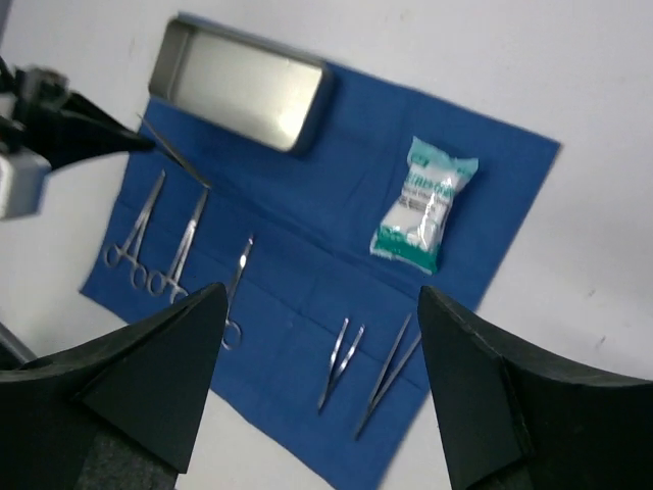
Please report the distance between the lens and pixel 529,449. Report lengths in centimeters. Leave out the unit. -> 6.4
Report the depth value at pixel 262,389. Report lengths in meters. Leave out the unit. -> 0.408
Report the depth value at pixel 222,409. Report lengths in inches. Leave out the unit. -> 16.9
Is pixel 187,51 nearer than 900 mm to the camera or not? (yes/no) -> yes
